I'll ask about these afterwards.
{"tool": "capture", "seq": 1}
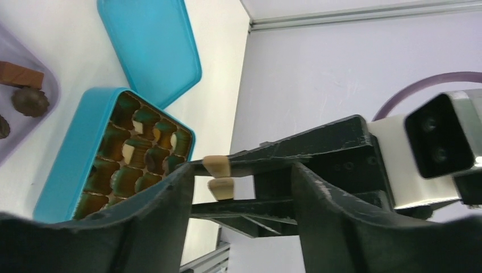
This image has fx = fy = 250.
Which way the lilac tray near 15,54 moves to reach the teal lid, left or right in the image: right.
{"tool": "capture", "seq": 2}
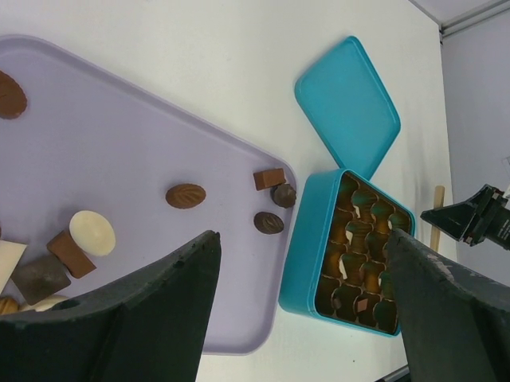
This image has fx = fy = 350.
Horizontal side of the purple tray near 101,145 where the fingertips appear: right
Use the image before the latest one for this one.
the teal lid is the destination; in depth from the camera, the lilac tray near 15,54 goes farther
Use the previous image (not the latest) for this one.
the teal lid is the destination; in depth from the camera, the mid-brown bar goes farther
